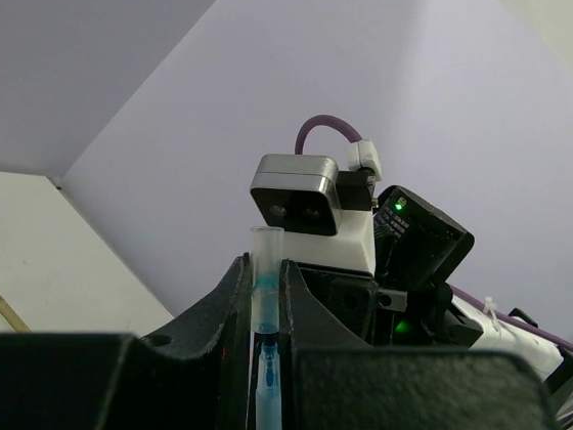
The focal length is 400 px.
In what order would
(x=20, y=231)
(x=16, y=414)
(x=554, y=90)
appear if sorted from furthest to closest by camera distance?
1. (x=554, y=90)
2. (x=20, y=231)
3. (x=16, y=414)

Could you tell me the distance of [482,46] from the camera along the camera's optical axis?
740 millimetres

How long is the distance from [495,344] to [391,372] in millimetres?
385

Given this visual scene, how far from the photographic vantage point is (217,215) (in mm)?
826

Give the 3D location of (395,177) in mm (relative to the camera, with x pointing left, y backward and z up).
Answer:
(-209, -769, 71)

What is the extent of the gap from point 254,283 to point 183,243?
75.6 cm

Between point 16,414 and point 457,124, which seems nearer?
point 16,414

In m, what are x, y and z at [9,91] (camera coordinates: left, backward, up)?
(0.430, -0.616, 0.192)

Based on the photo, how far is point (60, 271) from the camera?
630 millimetres

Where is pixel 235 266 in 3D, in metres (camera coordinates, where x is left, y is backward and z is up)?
(0.016, -0.129, -0.017)

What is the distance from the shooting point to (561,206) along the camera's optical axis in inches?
28.50

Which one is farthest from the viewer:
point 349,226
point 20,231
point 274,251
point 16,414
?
point 20,231

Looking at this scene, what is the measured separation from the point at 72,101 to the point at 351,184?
71.3 cm

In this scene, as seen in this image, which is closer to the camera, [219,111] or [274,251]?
[274,251]

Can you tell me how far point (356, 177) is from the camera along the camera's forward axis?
0.643ft

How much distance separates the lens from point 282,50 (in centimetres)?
79.9

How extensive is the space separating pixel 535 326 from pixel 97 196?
2.718ft

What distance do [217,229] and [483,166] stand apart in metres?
0.530

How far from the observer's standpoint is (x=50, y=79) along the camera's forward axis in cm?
65.8

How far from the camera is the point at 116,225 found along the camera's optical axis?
0.863m

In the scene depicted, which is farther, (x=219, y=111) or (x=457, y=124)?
(x=219, y=111)

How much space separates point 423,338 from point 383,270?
0.071 m

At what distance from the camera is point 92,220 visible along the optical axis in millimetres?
870
